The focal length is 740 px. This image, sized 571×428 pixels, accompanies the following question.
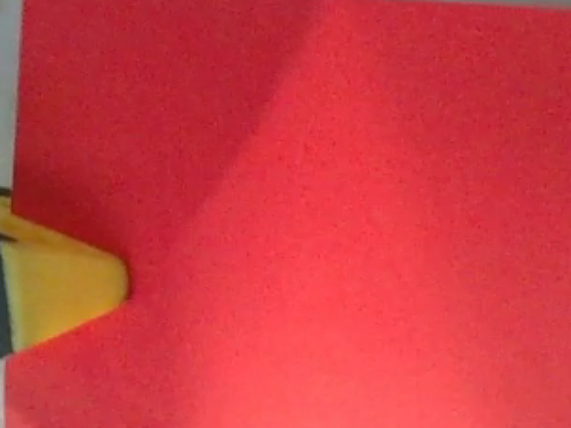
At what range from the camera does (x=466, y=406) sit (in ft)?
0.597

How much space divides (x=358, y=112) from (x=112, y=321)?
10.9cm

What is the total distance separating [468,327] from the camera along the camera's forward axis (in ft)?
0.593

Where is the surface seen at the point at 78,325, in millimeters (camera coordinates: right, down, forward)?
(-65, 35, 235)

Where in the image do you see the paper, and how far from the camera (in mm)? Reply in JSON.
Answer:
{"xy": [342, 230], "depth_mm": 203}

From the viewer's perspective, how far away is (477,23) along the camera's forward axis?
0.577ft

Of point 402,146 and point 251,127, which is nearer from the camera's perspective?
point 402,146

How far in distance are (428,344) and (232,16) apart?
10.8 centimetres

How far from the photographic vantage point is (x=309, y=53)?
0.677 ft

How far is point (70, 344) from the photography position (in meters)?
0.253

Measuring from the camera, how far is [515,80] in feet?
0.557

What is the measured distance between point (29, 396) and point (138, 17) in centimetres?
13.6

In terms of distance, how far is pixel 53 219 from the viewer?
0.821 feet

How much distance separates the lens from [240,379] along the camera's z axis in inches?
8.86

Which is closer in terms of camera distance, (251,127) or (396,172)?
(396,172)

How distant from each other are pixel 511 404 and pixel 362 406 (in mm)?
44

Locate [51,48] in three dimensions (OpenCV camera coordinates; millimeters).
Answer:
(-75, -53, 244)

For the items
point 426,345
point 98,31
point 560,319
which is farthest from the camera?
point 98,31
